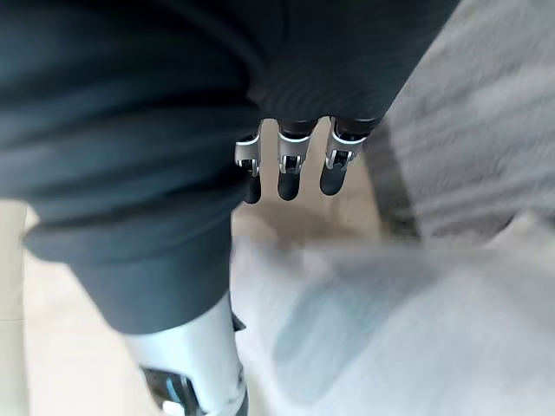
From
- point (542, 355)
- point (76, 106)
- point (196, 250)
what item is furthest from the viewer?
point (542, 355)

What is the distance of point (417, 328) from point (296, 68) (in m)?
0.138

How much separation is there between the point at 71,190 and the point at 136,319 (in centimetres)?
3.2

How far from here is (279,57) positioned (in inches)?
2.28

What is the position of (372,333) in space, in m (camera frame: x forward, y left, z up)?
(0.141, -0.054, -0.061)

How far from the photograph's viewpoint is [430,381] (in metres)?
0.127

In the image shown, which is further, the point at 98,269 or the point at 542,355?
the point at 542,355

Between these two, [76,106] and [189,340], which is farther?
[189,340]

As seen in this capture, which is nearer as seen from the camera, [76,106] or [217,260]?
[76,106]

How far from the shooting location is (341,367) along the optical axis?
13.3 cm

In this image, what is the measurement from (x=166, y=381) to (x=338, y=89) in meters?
0.092

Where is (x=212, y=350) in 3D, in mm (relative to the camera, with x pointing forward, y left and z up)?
(72, 16, -36)

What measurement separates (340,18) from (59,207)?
0.065 meters

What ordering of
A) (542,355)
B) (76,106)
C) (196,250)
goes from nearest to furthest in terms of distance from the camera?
(76,106) → (196,250) → (542,355)

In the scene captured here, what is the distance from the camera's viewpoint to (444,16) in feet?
0.189

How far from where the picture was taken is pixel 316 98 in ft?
0.255

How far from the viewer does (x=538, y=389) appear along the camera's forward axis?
11.1cm

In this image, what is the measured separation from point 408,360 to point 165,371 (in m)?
0.121

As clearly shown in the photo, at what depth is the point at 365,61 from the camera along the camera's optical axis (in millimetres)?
65

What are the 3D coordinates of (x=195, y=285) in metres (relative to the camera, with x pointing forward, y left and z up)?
(0.063, 0.018, -0.016)

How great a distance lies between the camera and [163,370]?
0.217ft

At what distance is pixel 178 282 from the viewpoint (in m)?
0.060
